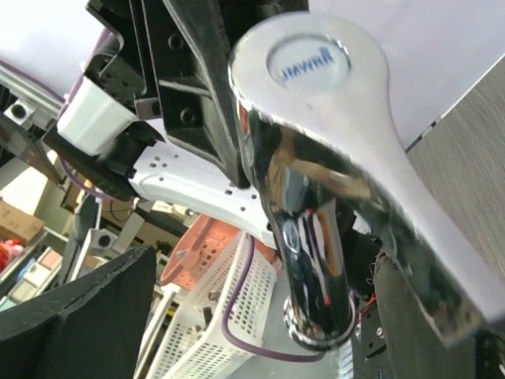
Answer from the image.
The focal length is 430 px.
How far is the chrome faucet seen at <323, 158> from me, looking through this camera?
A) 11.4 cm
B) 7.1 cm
B
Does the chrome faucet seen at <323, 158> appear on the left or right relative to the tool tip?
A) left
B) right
B
